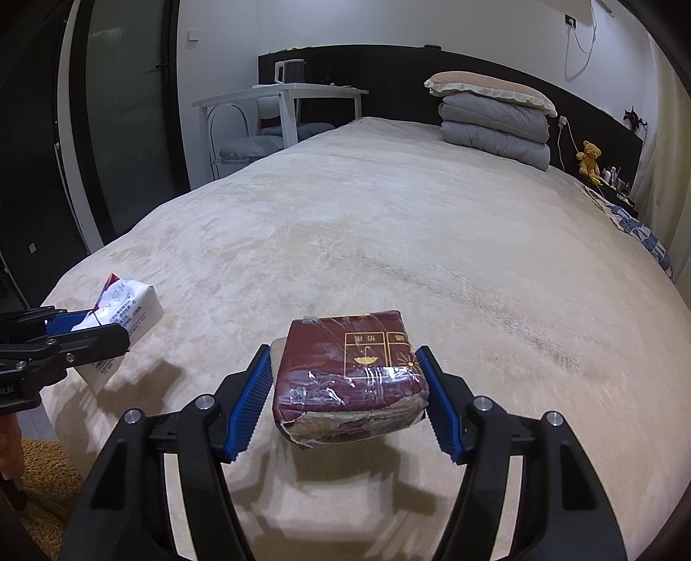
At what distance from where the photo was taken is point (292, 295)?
0.24 m

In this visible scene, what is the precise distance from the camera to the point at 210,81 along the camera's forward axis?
119.2 centimetres

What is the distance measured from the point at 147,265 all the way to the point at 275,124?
1806mm

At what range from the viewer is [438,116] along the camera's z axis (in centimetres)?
139.2

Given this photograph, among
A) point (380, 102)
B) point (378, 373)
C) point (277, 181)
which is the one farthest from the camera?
point (380, 102)

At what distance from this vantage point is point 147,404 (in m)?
0.15

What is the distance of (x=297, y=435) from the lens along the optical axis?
0.08 m

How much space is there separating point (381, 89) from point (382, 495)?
1.96 metres

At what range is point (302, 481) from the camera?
13.2cm

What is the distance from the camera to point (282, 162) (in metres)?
0.59

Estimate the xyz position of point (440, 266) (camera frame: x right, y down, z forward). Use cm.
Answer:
(10.8, -2.2, 27.7)

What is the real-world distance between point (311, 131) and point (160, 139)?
0.96 m

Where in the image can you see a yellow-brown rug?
(44, 480)

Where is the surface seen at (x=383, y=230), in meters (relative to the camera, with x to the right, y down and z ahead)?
(0.053, -0.071, 0.332)

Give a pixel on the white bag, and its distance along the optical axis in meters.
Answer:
(125, 310), 0.111 meters

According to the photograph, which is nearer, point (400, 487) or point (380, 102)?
point (400, 487)

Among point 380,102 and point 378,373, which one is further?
point 380,102

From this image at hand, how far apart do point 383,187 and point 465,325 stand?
0.32 metres

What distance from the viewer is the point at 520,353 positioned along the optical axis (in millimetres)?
194
